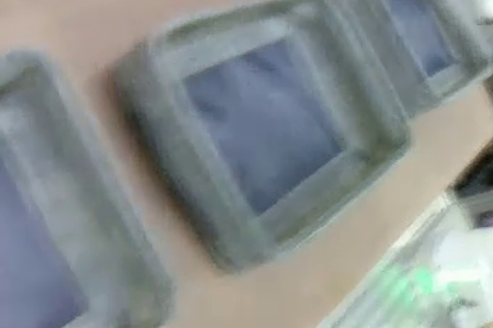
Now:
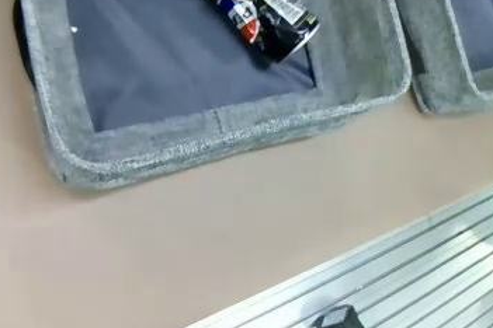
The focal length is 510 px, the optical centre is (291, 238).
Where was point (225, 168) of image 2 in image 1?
out of view
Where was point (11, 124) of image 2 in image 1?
out of view
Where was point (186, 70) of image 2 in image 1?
out of view
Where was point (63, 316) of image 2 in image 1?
out of view
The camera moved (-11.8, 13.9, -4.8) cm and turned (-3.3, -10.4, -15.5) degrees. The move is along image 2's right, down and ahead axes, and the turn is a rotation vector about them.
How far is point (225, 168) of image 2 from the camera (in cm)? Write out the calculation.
In image 1: out of view, so can't triangulate
Estimated depth ≈ 44.1 cm
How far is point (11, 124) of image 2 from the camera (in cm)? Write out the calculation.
In image 1: out of view, so can't triangulate
Estimated depth ≈ 33.2 cm
